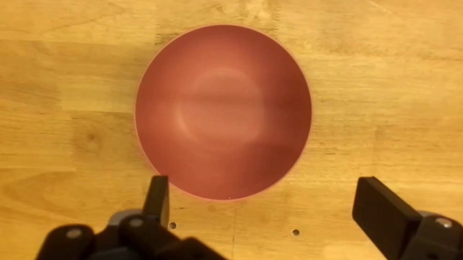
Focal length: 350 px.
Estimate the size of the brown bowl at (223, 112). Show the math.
True size ≈ 17.2 cm
Edge pixels: (134, 112), (312, 112)
Size in pixels = 312 - 134 = 178 px
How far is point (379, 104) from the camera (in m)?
0.402
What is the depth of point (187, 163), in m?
0.388
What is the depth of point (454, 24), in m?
0.378
